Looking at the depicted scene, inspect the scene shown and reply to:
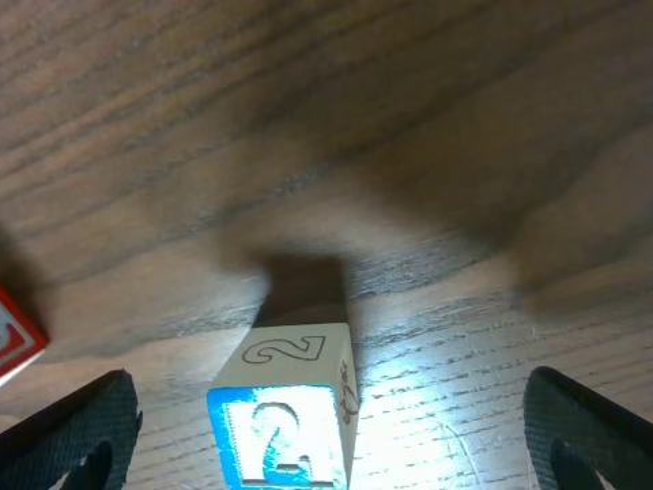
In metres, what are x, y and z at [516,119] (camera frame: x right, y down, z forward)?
(0.043, -0.029, 0.100)

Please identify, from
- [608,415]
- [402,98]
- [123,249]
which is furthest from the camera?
[123,249]

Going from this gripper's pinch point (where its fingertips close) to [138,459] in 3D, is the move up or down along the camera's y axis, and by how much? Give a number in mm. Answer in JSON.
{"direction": "down", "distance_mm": 37}

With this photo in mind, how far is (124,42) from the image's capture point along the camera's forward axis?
0.11 m

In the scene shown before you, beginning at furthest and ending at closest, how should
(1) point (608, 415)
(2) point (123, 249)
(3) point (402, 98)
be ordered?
(2) point (123, 249)
(3) point (402, 98)
(1) point (608, 415)

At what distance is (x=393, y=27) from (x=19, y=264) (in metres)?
0.13

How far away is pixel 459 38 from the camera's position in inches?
3.86

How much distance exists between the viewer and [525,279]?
109 mm

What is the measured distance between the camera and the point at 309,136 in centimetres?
10.9

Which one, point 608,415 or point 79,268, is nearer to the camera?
point 608,415

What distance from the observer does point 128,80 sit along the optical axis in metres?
0.11

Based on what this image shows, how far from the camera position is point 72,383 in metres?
0.14

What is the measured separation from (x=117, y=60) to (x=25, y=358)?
9.3 cm

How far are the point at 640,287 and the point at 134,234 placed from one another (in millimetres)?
131

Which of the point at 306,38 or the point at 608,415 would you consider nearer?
the point at 608,415

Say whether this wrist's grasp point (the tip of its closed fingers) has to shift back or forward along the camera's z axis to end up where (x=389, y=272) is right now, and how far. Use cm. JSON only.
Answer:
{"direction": "forward", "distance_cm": 2.0}

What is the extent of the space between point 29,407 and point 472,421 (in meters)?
0.14

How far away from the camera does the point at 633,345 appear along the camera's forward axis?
0.11m

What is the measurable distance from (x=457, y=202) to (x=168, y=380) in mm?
100

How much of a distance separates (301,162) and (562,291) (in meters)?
0.07

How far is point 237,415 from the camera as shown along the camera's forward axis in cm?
9.7

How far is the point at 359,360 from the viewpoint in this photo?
4.83 inches

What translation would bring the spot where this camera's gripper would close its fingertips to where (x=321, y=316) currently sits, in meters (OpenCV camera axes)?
(-0.001, -0.015, 0.026)

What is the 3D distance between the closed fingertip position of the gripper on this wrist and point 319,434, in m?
0.006

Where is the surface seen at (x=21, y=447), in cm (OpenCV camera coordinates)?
(-4.5, 3.0, 6.5)

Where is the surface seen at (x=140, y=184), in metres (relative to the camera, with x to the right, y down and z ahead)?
(-0.051, -0.017, 0.120)

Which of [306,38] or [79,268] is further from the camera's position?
[79,268]
